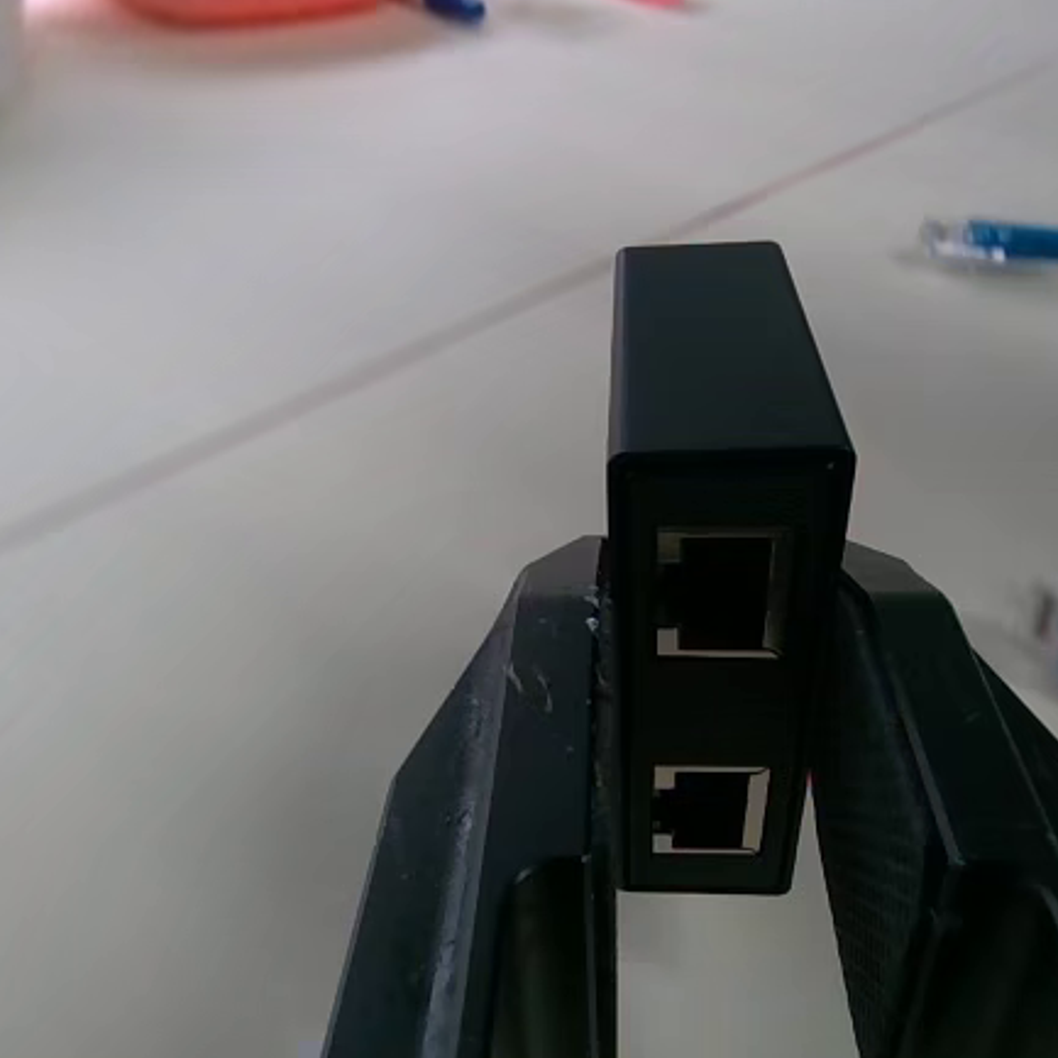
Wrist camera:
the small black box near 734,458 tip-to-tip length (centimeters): 7
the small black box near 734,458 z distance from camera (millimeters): 75
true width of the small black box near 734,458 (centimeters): 2
